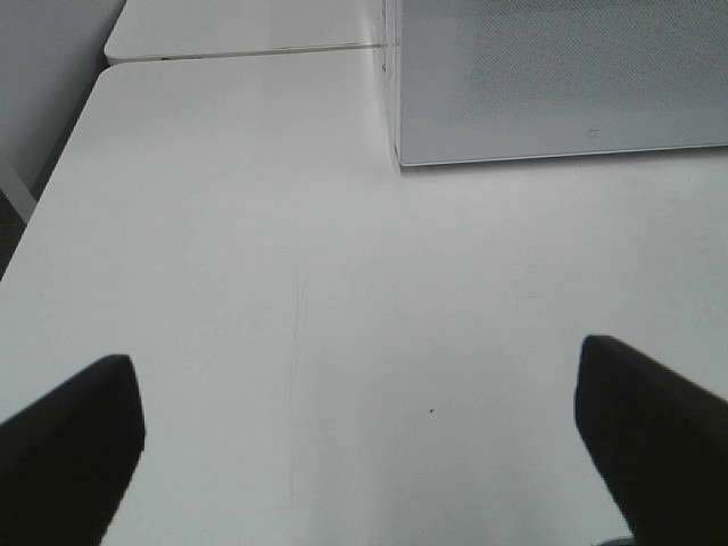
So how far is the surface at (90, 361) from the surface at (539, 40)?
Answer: I get 42.1 centimetres.
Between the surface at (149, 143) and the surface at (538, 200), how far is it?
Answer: Just about 40.0 centimetres.
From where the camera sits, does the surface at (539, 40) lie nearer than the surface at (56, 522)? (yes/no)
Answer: No.
